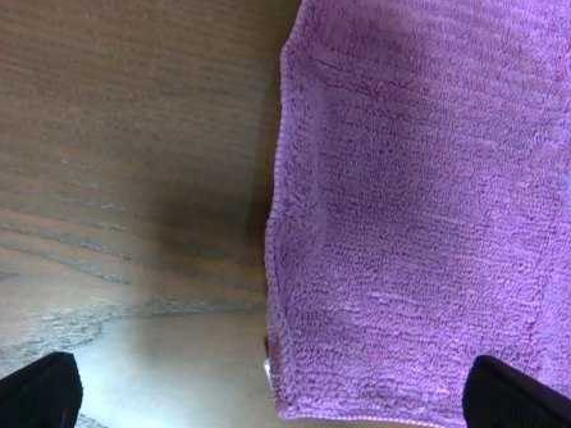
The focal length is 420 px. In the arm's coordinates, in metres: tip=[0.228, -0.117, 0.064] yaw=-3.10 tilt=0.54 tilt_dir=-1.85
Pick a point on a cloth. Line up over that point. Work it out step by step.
Cloth: at (471, 240)
Where the gripper would land: (231, 320)
Offset right in the image ~ 0.107 m
Offset up in the image ~ 0.035 m
Image right, in the arm's axes = (cos(yaw), sin(yaw)) = (cos(-3.10), sin(-3.10)) = (-0.999, -0.042)
Image up, in the arm's axes = (-sin(yaw), cos(yaw)) = (0.042, -0.999)
Move = offset right * image right + offset up * image up = 0.107 * (-0.999, -0.042) + 0.035 * (0.042, -0.999) = (-0.105, -0.039) m
Goal = tip + move = (0.228, -0.117) + (-0.105, -0.039) = (0.123, -0.156) m
Length of the move = sqrt((-0.105)**2 + (-0.039)**2) = 0.112 m
Lined up before the move (within 0.02 m)? 0.112 >= 0.02, so no
